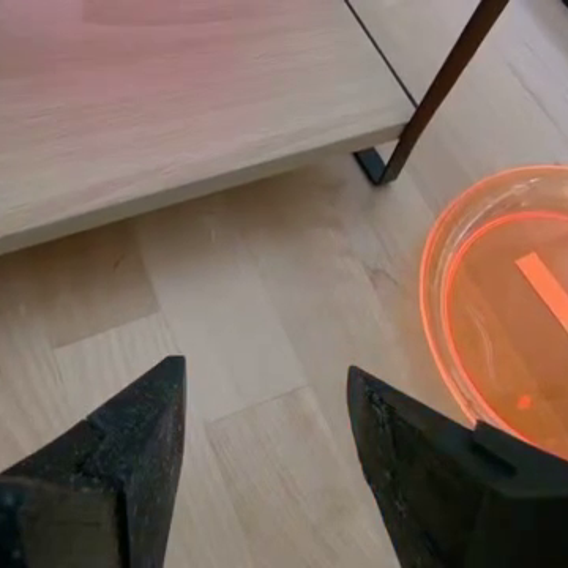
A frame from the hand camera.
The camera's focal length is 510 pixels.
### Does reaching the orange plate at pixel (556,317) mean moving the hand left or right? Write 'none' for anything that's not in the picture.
right

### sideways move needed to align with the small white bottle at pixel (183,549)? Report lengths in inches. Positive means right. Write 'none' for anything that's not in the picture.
none

